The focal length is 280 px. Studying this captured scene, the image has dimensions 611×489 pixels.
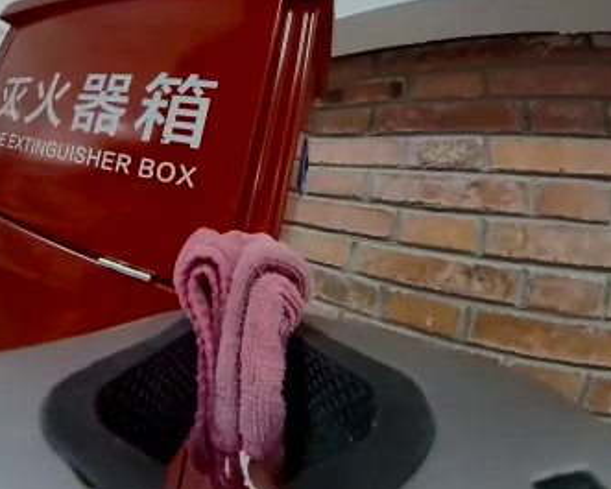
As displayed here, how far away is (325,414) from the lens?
0.08 meters

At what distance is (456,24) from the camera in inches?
12.32

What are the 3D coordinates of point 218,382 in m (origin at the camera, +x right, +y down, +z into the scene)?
(-0.024, 0.043, 0.081)

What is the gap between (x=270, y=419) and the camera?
0.08 m

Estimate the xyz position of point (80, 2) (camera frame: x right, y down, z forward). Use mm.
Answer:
(-183, -195, 126)

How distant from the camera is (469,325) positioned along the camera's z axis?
37.6cm

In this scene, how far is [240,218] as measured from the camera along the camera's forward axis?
13.7cm

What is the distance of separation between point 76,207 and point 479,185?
463 millimetres

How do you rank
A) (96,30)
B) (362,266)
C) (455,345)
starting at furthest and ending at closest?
(362,266), (455,345), (96,30)

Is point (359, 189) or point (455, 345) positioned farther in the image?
point (359, 189)

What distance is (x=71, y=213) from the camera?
136 millimetres

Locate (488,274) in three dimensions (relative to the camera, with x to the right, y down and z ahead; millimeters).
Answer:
(247, 48, 369)

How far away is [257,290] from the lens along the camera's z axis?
8.6 cm

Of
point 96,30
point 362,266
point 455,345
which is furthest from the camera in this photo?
point 362,266

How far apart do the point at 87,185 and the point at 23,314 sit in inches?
4.32

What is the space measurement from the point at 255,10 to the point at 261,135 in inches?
3.36

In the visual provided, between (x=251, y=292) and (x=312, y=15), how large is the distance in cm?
16.0

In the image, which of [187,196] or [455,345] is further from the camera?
[455,345]

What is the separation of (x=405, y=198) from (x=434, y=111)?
14.8 centimetres

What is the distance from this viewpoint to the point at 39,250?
13.7 centimetres

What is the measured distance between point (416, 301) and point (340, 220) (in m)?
0.17

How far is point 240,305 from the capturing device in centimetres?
8.2

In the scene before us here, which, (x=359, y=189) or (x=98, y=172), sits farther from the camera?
(x=359, y=189)
